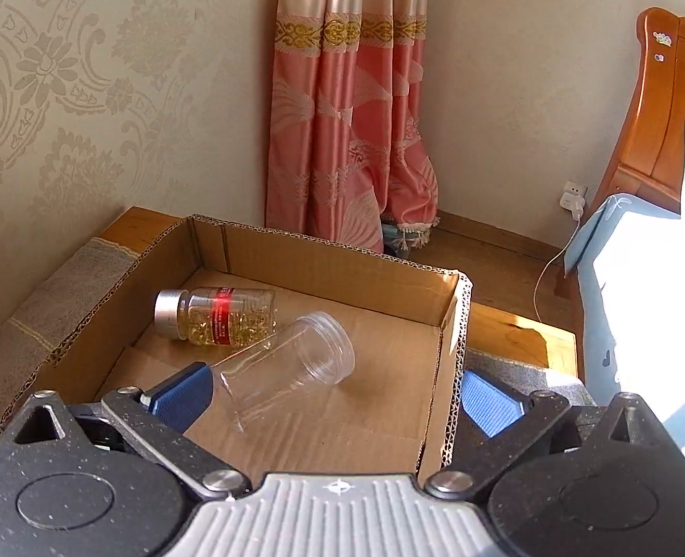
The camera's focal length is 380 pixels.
Checking the surface at (545,331) against the surface at (361,215), the one with less depth is the surface at (545,331).
Checking the surface at (443,103) against the surface at (352,11), the one with less depth is the surface at (352,11).
Checking the surface at (325,308) against the surface at (463,212), the one with less depth is the surface at (325,308).
The depth of the surface at (655,337) is 588mm.
The distance from the surface at (463,212) to the surface at (443,103) is 416mm.
